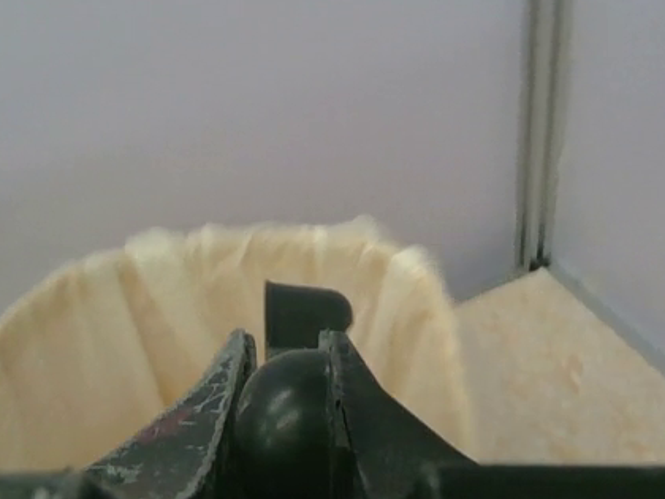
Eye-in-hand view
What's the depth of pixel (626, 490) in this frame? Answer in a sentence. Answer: From the lens, pixel (626, 490) is about 0.034m away.
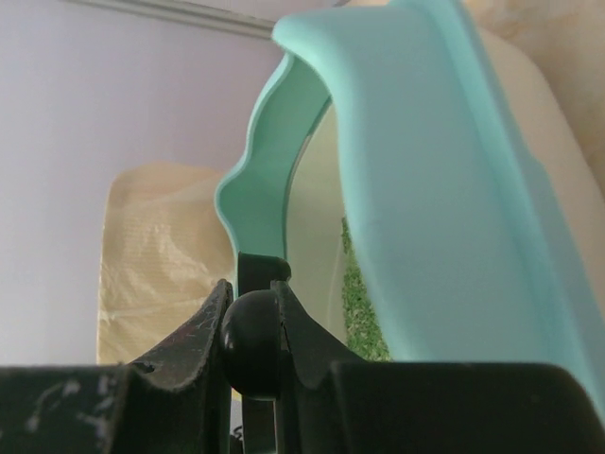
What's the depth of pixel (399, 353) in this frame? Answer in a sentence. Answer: From the lens, pixel (399, 353) is about 0.167m away.
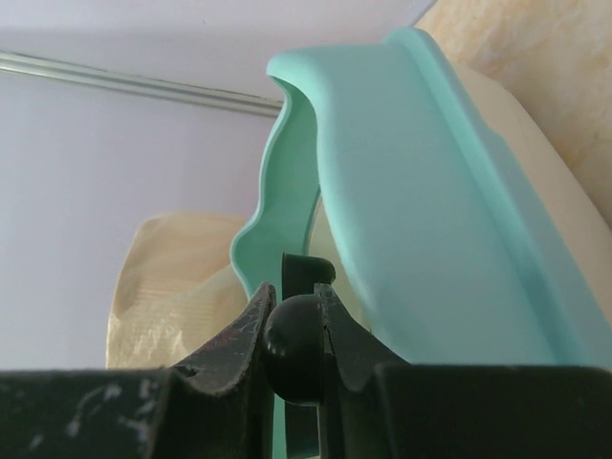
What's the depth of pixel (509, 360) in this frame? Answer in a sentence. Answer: From the lens, pixel (509, 360) is about 0.136m away.
